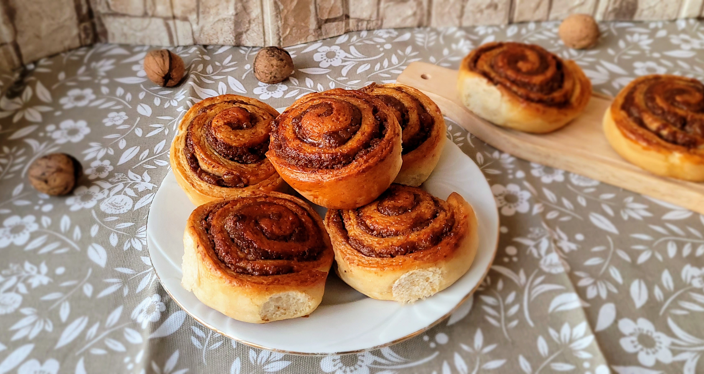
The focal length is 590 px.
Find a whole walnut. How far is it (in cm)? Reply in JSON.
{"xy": [54, 174], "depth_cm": 45.9}
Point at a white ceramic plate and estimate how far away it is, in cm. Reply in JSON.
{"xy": [341, 298], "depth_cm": 39.0}
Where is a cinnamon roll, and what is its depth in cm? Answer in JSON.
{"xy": [404, 244], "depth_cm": 37.3}
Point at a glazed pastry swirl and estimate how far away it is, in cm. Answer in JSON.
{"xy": [263, 234], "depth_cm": 37.3}
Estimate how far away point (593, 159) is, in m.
0.492
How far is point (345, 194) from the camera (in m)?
0.387
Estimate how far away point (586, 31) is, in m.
0.619
